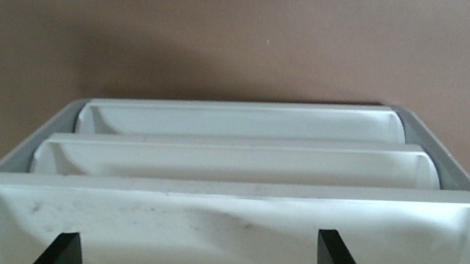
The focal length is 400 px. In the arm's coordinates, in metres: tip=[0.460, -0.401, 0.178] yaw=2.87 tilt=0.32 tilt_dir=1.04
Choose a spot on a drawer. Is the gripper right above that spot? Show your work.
Drawer: pixel (224, 233)
Going straight down, the gripper lands at: (211, 188)
Offset right in the image ~ 0.006 m
Offset up in the image ~ -0.024 m
Image right, in the arm's axes = (cos(yaw), sin(yaw)) = (cos(2.87), sin(2.87)) = (-0.963, 0.268)
Image up, in the arm's axes = (-sin(yaw), cos(yaw)) = (-0.268, -0.963)
Move = offset right * image right + offset up * image up = 0.006 * (-0.963, 0.268) + (-0.024) * (-0.268, -0.963) = (0.001, 0.025) m
Target = tip + move = (0.460, -0.401) + (0.001, 0.025) = (0.461, -0.376) m
Length of the move = sqrt(0.001**2 + 0.025**2) = 0.025 m
Lined up (within 0.02 m)? 0.025 >= 0.02, so no
